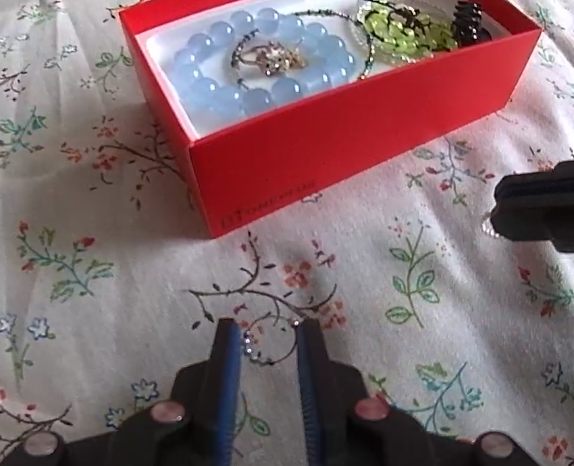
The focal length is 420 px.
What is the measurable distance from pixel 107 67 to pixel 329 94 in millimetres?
146

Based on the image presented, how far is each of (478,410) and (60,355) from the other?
0.155 m

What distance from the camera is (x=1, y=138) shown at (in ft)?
0.586

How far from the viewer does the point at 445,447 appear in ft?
0.235

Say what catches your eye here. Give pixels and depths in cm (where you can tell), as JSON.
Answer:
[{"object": "green bead bracelet", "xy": [401, 28]}, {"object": "small sparkly hoop ring", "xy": [267, 347]}, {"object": "blue bead bracelet", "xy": [257, 61]}, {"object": "red box", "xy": [352, 142], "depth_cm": 15.6}]

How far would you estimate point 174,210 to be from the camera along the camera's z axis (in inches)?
6.52

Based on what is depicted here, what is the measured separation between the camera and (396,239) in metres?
0.162

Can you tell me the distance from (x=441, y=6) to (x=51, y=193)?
220 millimetres

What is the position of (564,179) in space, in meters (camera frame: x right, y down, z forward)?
(0.091, -0.017, 0.112)

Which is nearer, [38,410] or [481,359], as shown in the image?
[38,410]

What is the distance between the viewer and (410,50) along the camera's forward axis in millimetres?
167

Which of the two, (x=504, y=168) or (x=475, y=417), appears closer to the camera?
(x=475, y=417)

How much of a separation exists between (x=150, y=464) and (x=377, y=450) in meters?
0.042

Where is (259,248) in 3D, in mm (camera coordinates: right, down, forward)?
(-10, 6, 159)

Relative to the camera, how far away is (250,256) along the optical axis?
0.514 ft

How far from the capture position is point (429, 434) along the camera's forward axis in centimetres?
7.4

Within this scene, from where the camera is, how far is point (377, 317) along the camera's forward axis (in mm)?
149

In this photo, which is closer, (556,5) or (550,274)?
(550,274)
